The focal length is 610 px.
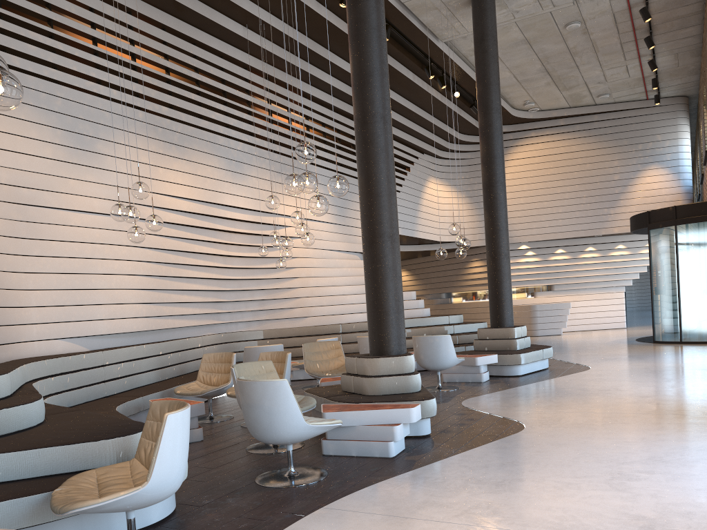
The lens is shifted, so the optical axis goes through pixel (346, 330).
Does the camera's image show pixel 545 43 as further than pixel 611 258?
No

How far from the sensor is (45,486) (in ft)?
10.7

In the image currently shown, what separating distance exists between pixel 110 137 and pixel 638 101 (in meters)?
14.2

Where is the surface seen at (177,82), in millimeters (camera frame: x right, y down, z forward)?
(-2360, -3478, 8520)

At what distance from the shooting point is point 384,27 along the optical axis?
19.5 ft

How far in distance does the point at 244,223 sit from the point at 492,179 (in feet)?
13.2

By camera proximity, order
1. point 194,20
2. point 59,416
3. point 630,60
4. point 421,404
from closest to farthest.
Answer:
1. point 59,416
2. point 421,404
3. point 194,20
4. point 630,60

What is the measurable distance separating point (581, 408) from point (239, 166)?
6.24m

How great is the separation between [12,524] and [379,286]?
149 inches

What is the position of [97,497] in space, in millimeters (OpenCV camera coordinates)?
(-1253, 837, 3059)

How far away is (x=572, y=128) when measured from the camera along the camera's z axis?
1665 cm

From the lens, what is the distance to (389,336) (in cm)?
595

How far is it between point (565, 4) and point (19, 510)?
35.8 feet

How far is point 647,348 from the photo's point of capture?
1194 cm

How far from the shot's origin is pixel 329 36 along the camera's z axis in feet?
33.6

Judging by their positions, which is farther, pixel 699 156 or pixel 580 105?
pixel 699 156

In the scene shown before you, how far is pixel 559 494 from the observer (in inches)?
144

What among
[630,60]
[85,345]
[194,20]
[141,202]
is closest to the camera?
[85,345]

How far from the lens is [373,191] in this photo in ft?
19.4

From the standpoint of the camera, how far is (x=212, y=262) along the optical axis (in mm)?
9405

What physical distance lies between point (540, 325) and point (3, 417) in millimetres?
15527

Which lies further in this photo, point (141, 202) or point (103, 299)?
point (141, 202)

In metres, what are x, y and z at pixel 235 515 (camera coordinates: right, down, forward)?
(-0.68, 1.12, 3.70)
